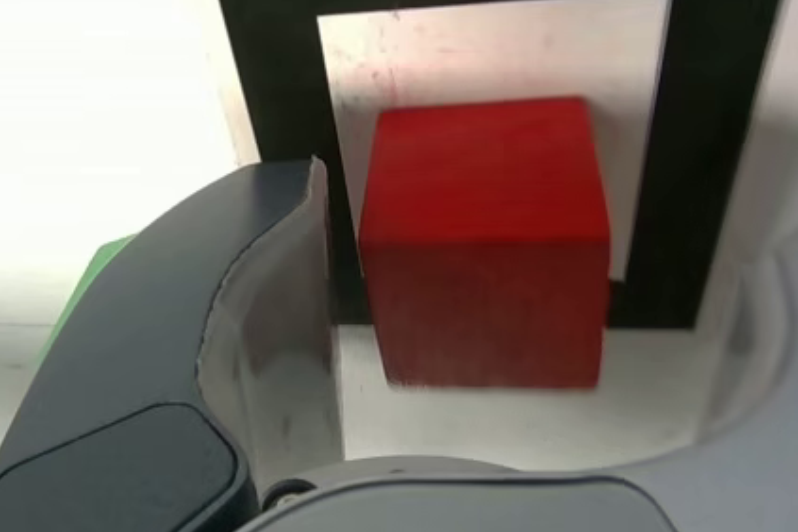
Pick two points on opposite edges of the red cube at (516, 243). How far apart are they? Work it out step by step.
Actual size ≈ 3.9 cm
Edges: (359, 243), (608, 243)
Size in pixels = 608 − 359 = 249 px
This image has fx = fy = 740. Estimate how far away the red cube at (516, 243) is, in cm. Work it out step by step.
Depth = focal length × actual size ÷ size in pixels = 740 × 3.9 ÷ 249 = 11.6 cm
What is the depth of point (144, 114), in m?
0.160
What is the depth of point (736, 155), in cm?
14.3
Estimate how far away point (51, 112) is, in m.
0.164
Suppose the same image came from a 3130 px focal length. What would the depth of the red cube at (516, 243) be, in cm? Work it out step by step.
Depth = focal length × actual size ÷ size in pixels = 3130 × 3.9 ÷ 249 = 49.0 cm
